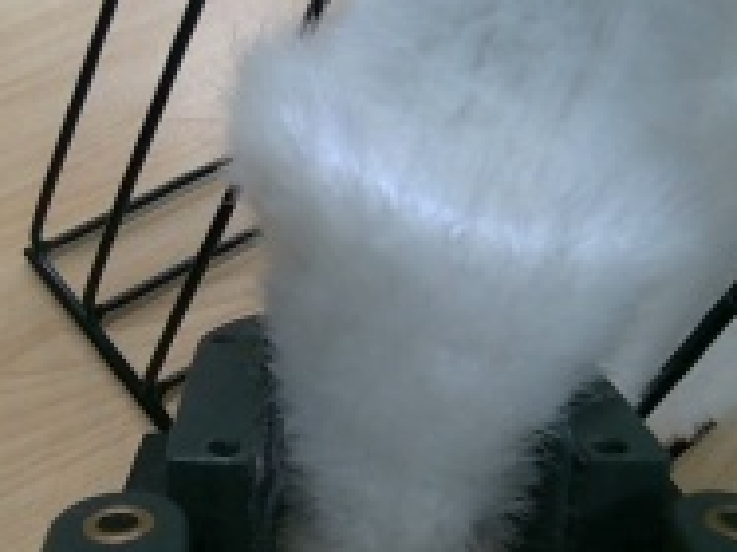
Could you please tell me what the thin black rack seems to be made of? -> Metal wire, it seems.
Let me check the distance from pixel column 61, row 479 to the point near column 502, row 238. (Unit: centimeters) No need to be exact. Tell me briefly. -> Around 16 cm, point to point.
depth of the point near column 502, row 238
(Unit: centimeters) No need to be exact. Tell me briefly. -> The point near column 502, row 238 sits about 8 cm away.
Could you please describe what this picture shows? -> A fluffy, pale item is between the dark jaws of a gripper, with a black wire rack and a light wood-look surface behind it.
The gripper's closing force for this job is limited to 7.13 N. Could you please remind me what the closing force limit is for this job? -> 7.13 N
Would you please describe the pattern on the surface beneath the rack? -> It has a light wood-grain pattern.
